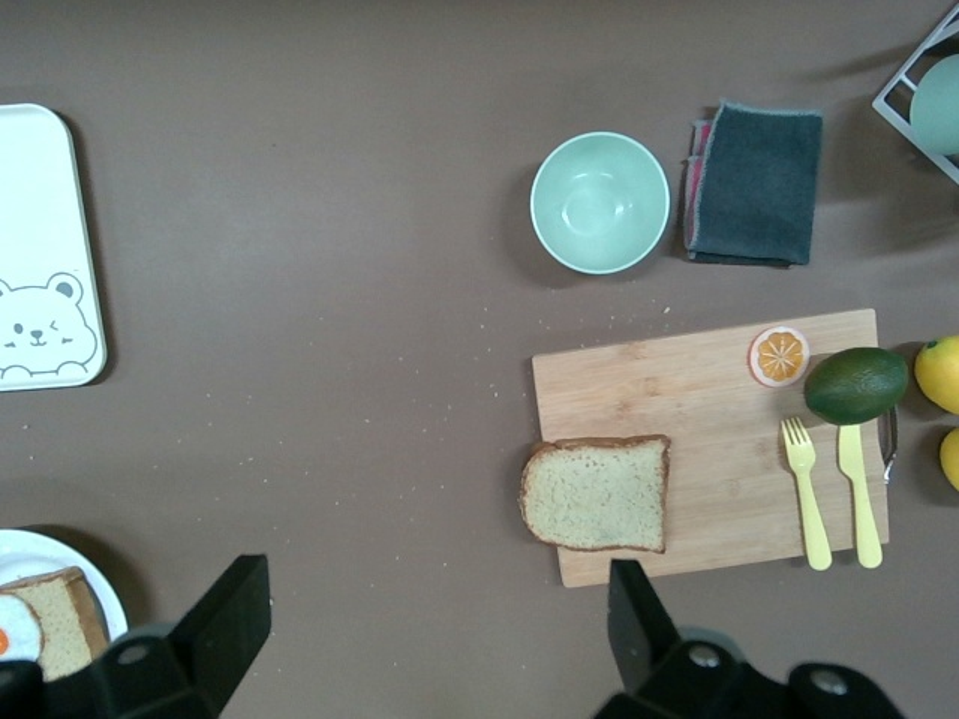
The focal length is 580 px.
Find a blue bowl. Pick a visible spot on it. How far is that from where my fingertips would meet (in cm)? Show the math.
Where the fingertips would meet: pixel (444, 573), depth ~ 16.4 cm
Blue bowl: pixel (601, 187), depth ~ 52.7 cm
Ahead = object depth - fingertip depth = 52.7 - 16.4 = 36.3 cm
Right of the fingertips ~ 11.9 cm
Down from the fingertips ~ -21.8 cm
Straight-line distance = sqrt(ahead**2 + right**2 + down**2) = sqrt(36.3**2 + 11.9**2 + (-21.8)**2) = 44.0 cm
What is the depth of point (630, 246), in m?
0.519
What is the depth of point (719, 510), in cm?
57.1
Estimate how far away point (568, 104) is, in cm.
54.1
